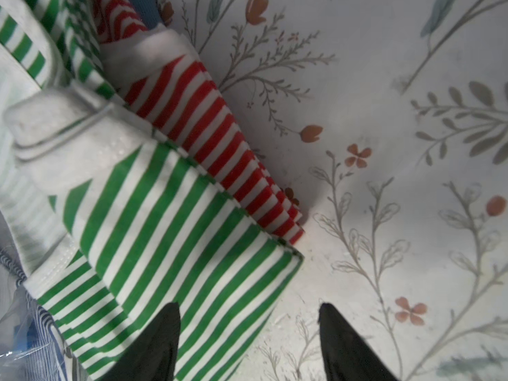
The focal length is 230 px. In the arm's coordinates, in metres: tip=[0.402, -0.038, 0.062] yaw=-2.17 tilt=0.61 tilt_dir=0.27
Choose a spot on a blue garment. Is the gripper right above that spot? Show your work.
Blue garment: pixel (148, 5)
Spot straight below the gripper: (264, 303)
Offset right in the picture ≈ -0.102 m
Offset up in the picture ≈ 0.160 m
Picture right, in the arm's axes = (cos(yaw), sin(yaw)) = (cos(-2.17), sin(-2.17)) = (-0.564, -0.826)
Picture up, in the arm's axes = (-sin(yaw), cos(yaw)) = (0.826, -0.564)
Move = offset right × picture right + offset up × picture up = -0.102 × (-0.564, -0.826) + 0.160 × (0.826, -0.564) = (0.190, -0.006) m
Target = tip + move = (0.402, -0.038) + (0.190, -0.006) = (0.592, -0.044) m
Distance to move = √(0.190² + (-0.006)²) = 0.190 m
Lined up (within 0.02 m)? 0.190 ≥ 0.02, so no
